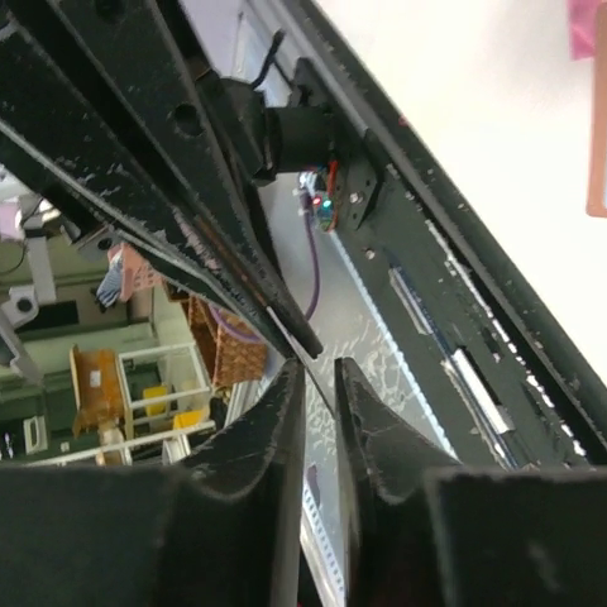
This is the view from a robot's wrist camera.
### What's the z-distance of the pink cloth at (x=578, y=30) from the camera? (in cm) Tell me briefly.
27.8 centimeters or so.

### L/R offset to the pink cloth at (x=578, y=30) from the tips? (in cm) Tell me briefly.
Maybe 13.2 centimeters to the right.

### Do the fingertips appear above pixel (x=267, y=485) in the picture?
Yes.

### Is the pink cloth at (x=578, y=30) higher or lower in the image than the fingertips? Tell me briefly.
In the image, the pink cloth at (x=578, y=30) appears higher than the fingertips.

